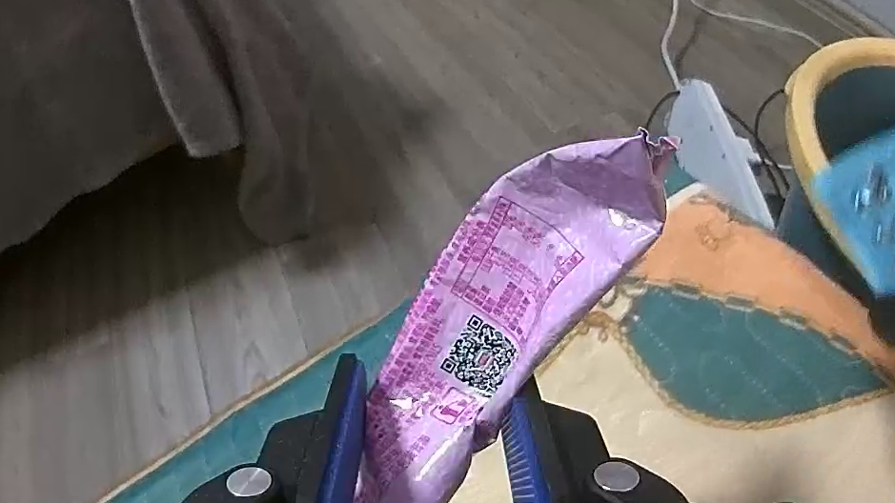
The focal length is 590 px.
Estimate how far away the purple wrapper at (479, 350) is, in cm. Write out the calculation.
Physical size ≈ 2.5 cm
Opposite edges: (415, 300), (522, 384)
Size in the image = sqrt((522 - 415)^2 + (384 - 300)^2) = 136 px
Distance = focal length * physical size / size in the image = 590 * 2.5 / 136 = 10.8 cm
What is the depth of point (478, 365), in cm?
10.3
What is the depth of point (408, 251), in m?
0.620
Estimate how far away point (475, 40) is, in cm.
85.5
